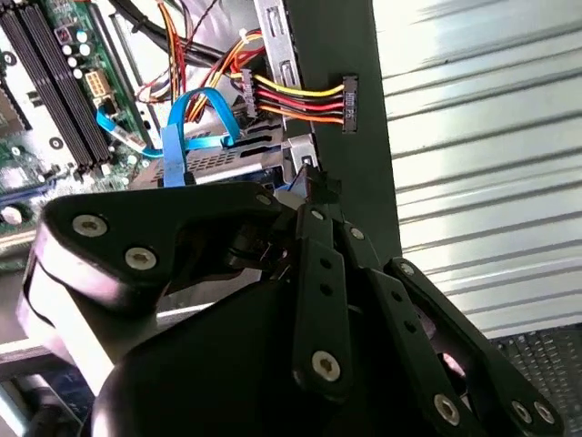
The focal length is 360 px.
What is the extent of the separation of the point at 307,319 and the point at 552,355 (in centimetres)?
62.6

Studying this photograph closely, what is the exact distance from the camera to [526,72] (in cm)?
33.2

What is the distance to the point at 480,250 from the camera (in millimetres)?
429

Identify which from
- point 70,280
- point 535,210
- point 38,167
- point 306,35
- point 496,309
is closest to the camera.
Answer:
point 70,280

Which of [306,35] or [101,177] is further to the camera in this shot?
[101,177]

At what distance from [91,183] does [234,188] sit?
307 millimetres

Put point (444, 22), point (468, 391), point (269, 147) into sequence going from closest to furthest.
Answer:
point (468, 391) → point (269, 147) → point (444, 22)

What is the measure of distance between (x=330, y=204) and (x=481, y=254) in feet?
1.199

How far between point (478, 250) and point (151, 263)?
0.440 metres

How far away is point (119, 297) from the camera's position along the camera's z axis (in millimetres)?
67

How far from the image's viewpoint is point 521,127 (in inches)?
14.09

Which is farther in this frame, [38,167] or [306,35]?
[38,167]

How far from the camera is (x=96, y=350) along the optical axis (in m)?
0.064

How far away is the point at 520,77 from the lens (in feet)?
1.097

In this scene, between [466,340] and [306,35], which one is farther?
[306,35]

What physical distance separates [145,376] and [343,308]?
0.141 feet

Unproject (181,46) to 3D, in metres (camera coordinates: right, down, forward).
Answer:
(-0.077, -0.120, 0.253)

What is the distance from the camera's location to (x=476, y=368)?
9.2cm

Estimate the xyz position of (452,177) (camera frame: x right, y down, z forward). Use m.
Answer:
(0.174, -0.042, 0.383)

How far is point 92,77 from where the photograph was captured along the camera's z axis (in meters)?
0.302

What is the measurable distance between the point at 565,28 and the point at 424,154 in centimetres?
15.6

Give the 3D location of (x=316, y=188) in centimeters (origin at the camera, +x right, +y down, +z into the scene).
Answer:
(1.1, -1.2, 14.6)

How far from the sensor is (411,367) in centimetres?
7.3
